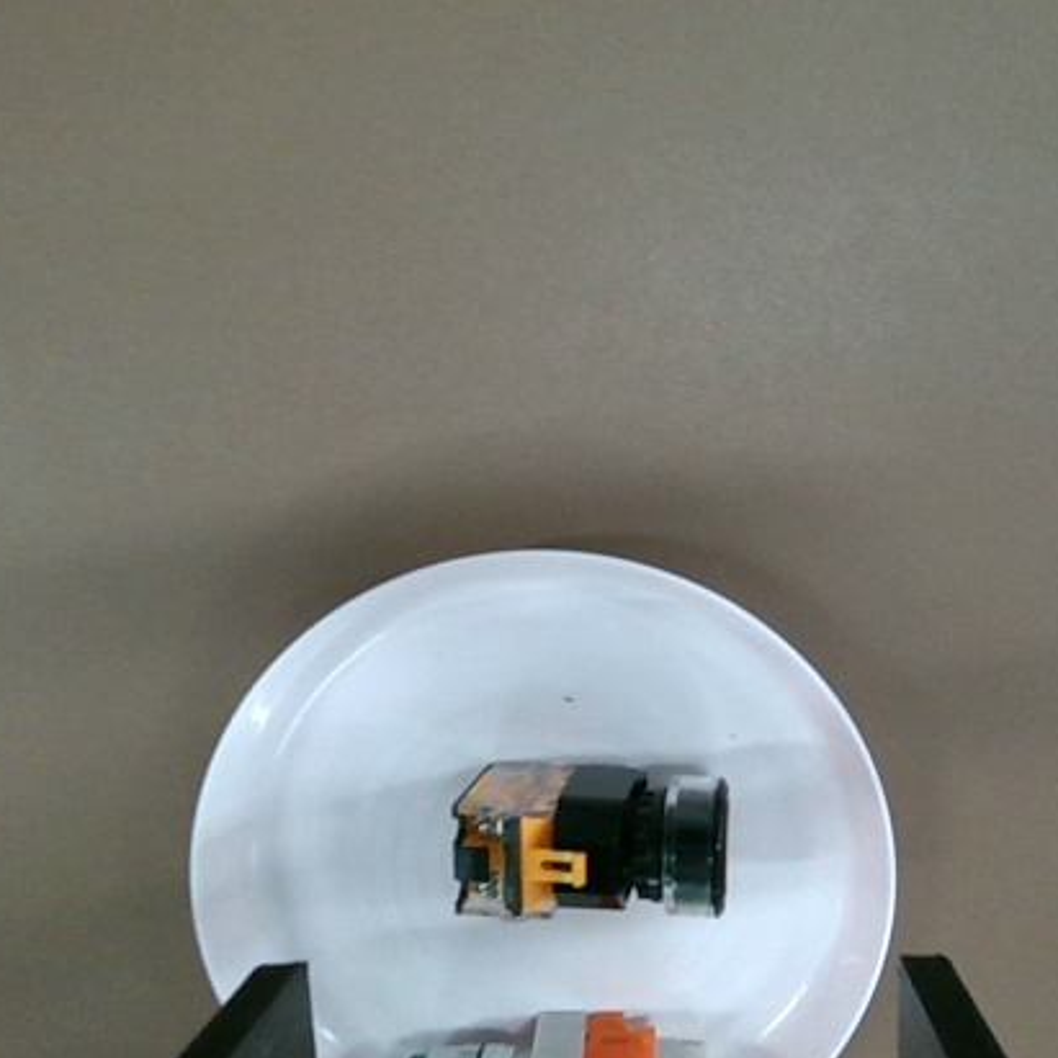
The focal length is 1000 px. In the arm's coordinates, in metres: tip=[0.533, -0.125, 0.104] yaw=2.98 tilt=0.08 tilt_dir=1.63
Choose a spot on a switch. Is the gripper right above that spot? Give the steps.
Switch: pixel (588, 843)
Going straight down, the gripper lands at: (616, 791)
Error right in the image ≈ -0.007 m
Error up in the image ≈ -0.009 m
Image right, in the arm's axes = (cos(yaw), sin(yaw)) = (cos(2.98), sin(2.98)) = (-0.987, 0.161)
Image up, in the arm's axes = (-sin(yaw), cos(yaw)) = (-0.161, -0.987)
Move = error right × image right + error up × image up = -0.007 × (-0.987, 0.161) + (-0.009) × (-0.161, -0.987) = (0.008, 0.008) m
New position = tip + move = (0.533, -0.125) + (0.008, 0.008) = (0.541, -0.117) m
Distance to move = √(0.008² + 0.008²) = 0.011 m
Lined up (within 0.02 m)? 0.011 < 0.02, so yes
